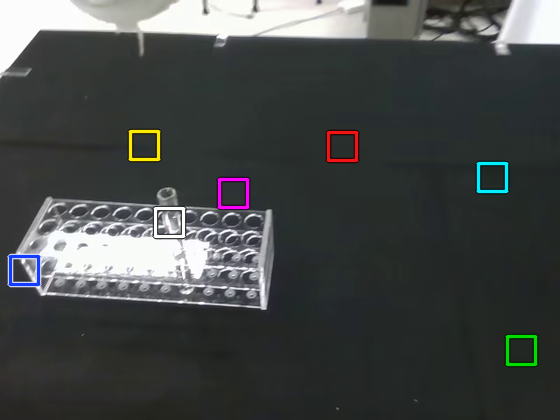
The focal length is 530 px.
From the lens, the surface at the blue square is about 615 millimetres away.
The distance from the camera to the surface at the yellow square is 769 millimetres.
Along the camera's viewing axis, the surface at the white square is 503 millimetres out.
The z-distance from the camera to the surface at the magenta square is 699 millimetres.
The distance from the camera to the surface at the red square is 764 millimetres.
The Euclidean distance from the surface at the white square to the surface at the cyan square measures 444 millimetres.
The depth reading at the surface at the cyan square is 717 millimetres.
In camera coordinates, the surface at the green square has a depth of 541 millimetres.
